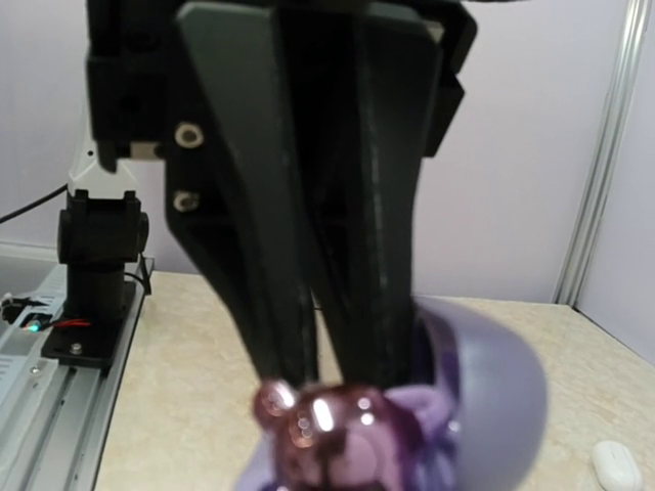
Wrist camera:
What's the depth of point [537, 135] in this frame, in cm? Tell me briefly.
Estimated at 83.6 cm.
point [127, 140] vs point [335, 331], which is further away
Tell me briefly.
Farther: point [127, 140]
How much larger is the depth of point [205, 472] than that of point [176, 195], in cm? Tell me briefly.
Just about 23.7 cm.
